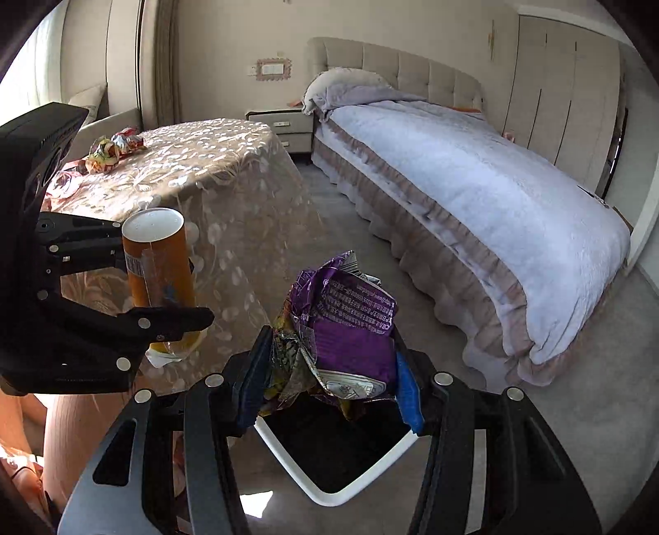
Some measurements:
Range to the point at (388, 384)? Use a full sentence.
The point at (388, 384) is at a depth of 8.5 cm.
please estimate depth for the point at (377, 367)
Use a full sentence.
In camera coordinates, the point at (377, 367) has a depth of 8.8 cm.
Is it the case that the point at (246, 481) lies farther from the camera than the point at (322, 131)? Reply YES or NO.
NO
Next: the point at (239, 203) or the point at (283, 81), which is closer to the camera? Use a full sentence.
In this photo, of the point at (239, 203) and the point at (283, 81), the one closer to the camera is the point at (239, 203).
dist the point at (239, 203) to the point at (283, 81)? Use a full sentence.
The distance of the point at (239, 203) from the point at (283, 81) is about 191.4 cm.
